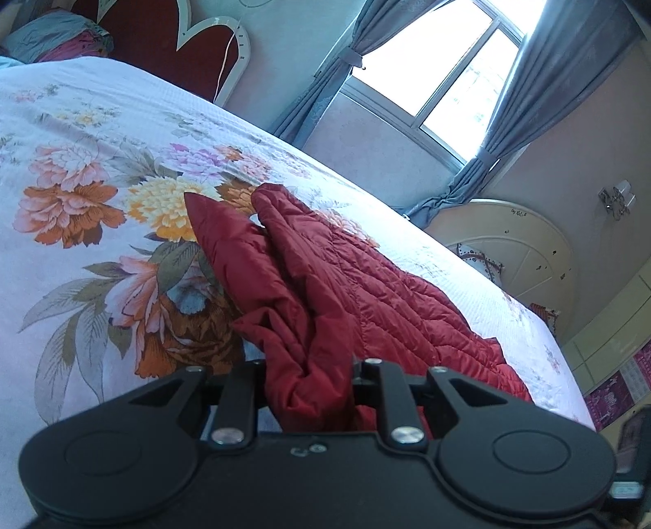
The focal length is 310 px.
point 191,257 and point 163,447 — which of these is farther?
point 191,257

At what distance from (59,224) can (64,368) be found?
0.402 feet

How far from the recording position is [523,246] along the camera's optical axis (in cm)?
159.4

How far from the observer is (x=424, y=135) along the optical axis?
1414 mm

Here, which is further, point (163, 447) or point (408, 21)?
point (408, 21)

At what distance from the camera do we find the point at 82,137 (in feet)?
0.822

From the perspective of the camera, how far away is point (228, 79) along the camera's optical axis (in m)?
1.191

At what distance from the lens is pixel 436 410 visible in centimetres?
8.1

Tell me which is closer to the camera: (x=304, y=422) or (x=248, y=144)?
(x=304, y=422)

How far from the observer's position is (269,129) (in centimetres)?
131.2

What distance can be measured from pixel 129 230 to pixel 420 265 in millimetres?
512

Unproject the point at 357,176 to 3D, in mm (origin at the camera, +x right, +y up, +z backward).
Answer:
(169, 458, -1538)

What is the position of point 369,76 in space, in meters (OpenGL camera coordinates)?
(0.223, 0.924, -1.280)

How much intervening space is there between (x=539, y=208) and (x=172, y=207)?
1926mm

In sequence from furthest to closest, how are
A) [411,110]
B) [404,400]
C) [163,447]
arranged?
[411,110] → [404,400] → [163,447]

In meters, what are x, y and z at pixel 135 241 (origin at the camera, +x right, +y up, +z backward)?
(-0.155, 0.020, -0.215)

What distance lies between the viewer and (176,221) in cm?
26.2

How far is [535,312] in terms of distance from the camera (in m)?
1.823

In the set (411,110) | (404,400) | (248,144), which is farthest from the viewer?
(411,110)

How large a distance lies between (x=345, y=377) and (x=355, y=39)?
4.453 ft

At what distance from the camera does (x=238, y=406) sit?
0.240 feet

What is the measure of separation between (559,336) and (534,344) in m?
1.945

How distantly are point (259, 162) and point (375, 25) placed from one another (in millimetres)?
1025
